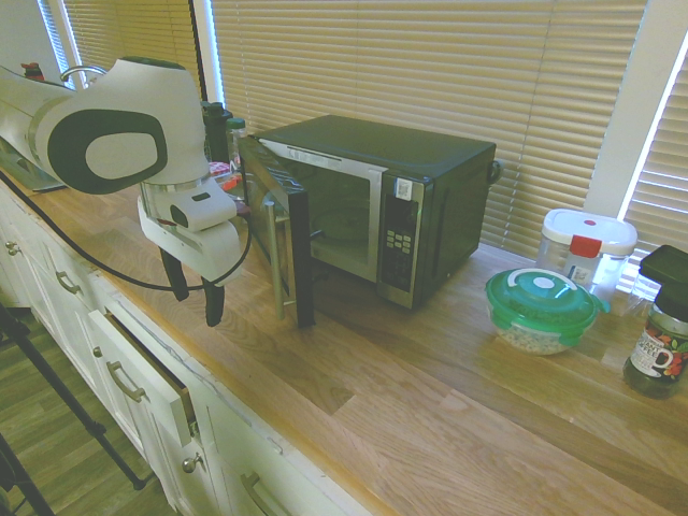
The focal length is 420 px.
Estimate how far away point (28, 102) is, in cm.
43.2
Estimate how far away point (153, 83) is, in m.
0.437
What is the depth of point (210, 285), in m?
0.557
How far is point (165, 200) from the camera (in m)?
0.494
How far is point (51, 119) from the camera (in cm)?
39.3
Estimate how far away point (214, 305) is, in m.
0.587
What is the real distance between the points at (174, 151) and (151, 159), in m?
0.040
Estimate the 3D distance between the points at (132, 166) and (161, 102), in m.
0.076
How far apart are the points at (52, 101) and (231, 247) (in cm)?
22.9
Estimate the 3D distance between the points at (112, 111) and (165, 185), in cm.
10.3
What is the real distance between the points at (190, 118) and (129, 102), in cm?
6.6
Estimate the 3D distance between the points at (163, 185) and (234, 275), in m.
0.135
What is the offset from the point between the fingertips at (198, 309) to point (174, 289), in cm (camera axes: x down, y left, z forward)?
-2.9, 3.8, 0.6
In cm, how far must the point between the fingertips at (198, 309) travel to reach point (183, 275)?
5.6
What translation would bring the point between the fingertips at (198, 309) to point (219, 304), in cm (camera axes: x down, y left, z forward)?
-1.1, -4.5, -4.3
